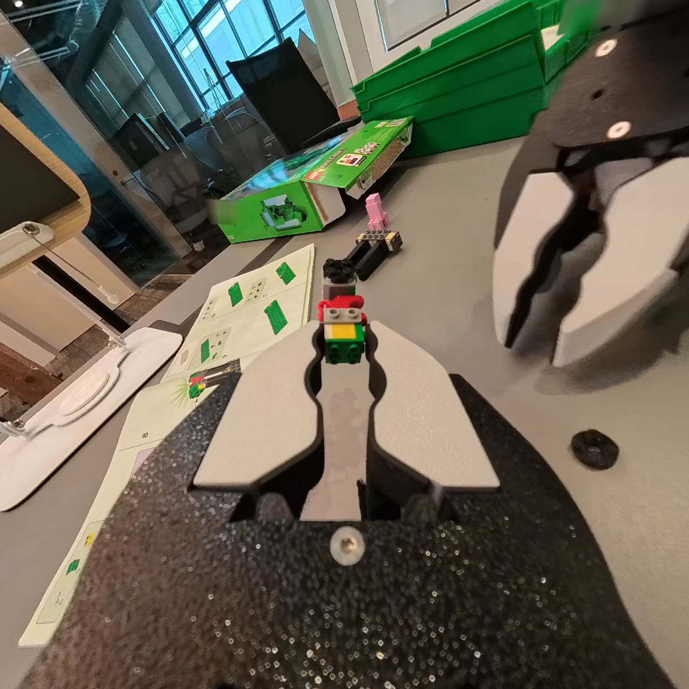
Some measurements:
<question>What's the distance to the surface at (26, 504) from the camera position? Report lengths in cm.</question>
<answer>26.3 cm or so.</answer>
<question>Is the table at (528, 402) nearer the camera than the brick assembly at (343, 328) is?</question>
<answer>no</answer>
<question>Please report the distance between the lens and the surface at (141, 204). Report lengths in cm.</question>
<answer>It's 320.8 cm away.</answer>
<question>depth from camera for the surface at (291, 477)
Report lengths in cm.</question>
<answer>It's about 6.8 cm away.</answer>
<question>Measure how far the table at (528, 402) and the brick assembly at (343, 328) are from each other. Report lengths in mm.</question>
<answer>It comes to 110 mm.</answer>
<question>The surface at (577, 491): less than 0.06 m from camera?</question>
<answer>no</answer>
